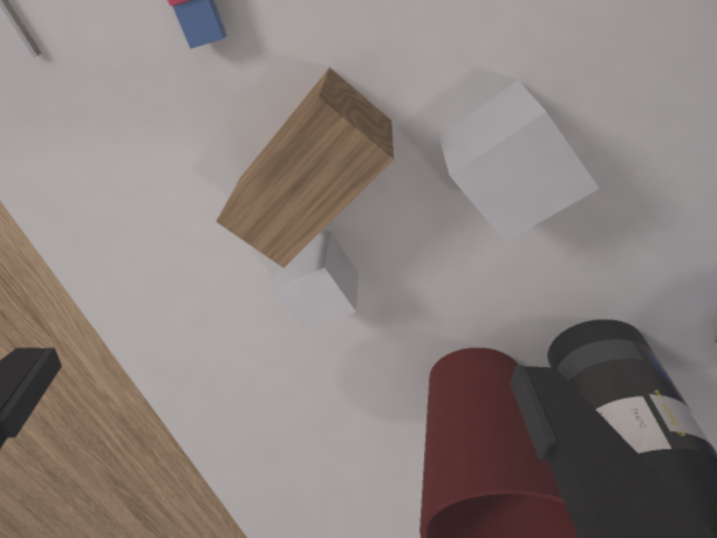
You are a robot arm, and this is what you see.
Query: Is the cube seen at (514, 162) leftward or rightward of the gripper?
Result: right
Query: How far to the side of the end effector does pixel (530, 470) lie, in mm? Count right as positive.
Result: 99
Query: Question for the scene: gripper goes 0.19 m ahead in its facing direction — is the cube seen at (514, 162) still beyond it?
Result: No
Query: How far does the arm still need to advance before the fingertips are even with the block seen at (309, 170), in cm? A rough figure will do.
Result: 9
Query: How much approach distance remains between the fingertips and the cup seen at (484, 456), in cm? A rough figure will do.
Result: 5
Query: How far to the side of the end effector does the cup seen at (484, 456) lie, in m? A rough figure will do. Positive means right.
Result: 0.08
